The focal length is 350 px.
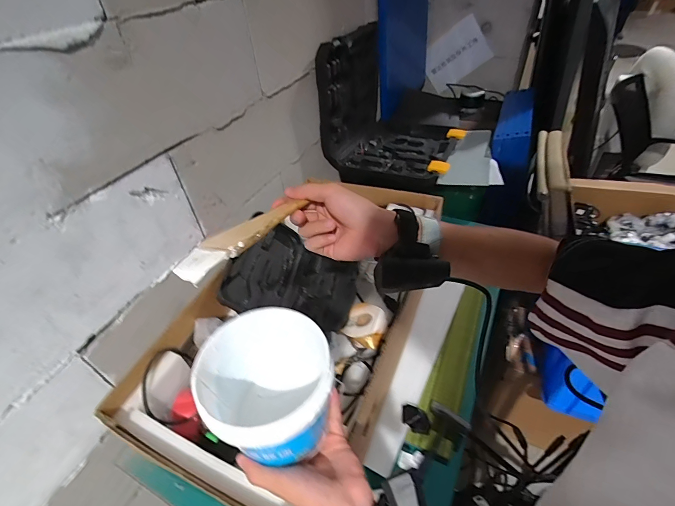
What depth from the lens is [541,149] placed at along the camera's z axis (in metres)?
1.30

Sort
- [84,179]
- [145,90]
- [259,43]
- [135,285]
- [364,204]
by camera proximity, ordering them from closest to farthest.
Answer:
[364,204]
[84,179]
[145,90]
[135,285]
[259,43]

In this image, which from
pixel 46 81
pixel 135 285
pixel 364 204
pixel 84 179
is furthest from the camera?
pixel 135 285

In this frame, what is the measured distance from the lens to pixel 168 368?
1.988 feet

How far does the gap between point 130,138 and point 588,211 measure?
4.916 feet

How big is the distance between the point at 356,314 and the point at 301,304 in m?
0.12

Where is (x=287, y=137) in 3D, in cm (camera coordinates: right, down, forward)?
(-13.5, -31.4, 94.6)

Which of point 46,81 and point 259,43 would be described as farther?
point 259,43

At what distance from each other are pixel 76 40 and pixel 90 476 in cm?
69.8

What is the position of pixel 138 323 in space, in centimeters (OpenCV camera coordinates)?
(-36.4, 12.8, 63.8)

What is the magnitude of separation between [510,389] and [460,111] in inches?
44.67

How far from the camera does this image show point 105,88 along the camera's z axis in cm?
50.7

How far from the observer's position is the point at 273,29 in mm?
808

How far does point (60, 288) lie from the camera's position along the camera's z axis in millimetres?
514

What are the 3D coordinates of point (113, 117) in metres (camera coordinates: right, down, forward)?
(-0.337, -0.204, 0.525)

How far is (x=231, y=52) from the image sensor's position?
2.295 feet

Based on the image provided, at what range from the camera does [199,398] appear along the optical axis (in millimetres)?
300

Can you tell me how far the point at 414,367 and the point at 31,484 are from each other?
68.2 cm

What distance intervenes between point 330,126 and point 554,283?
2.936ft

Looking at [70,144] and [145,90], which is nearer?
[70,144]

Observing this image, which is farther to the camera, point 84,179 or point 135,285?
point 135,285

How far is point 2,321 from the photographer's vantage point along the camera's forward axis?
0.46m

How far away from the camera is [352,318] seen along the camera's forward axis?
2.527 ft
